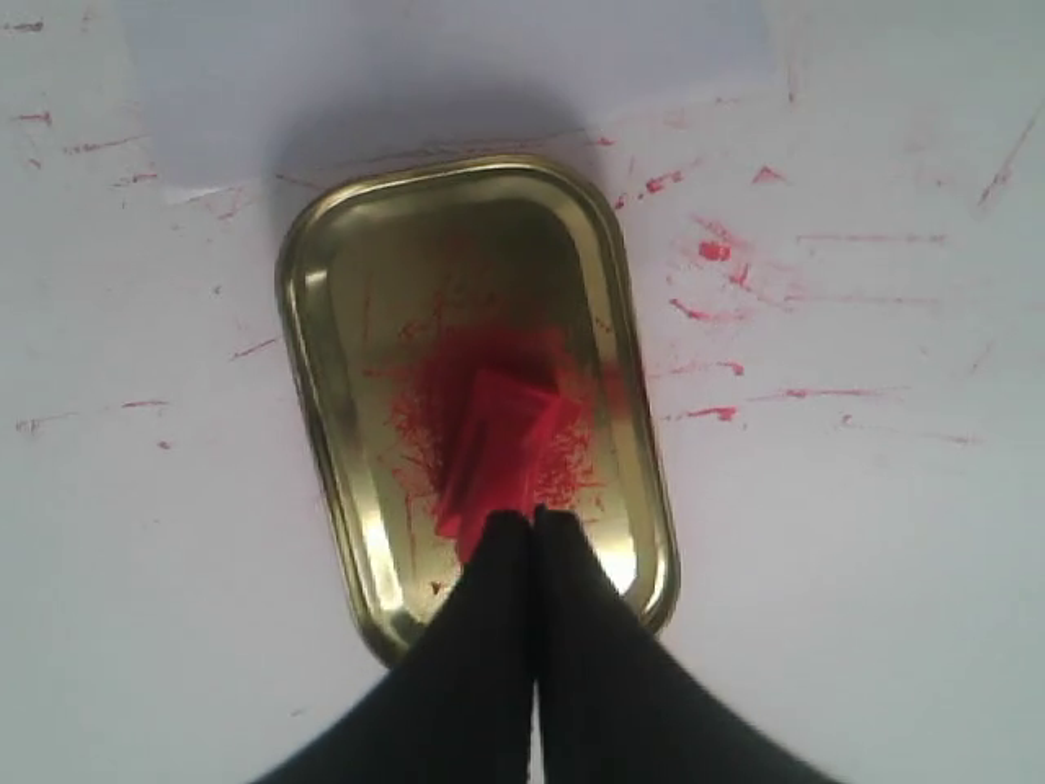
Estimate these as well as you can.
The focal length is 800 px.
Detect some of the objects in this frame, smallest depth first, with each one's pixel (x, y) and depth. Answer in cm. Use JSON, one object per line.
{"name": "red cloth", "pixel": [506, 430], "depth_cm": 19.4}
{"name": "white paper sheet", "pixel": [232, 90], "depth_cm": 20.1}
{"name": "gold metal tray", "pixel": [369, 273], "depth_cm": 20.5}

